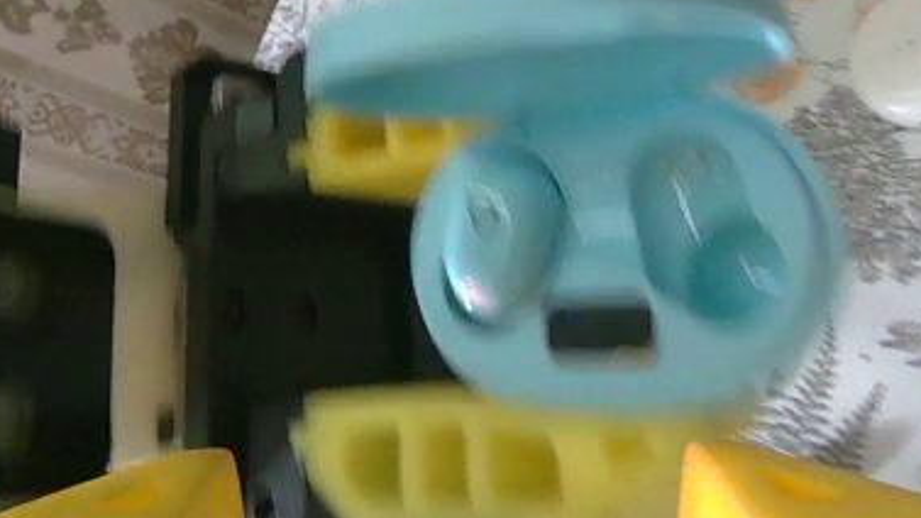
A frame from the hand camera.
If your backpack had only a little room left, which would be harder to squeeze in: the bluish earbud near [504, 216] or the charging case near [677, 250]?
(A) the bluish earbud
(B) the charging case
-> B
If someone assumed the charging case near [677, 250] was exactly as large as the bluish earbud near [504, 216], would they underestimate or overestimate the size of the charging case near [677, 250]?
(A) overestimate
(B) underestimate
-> B
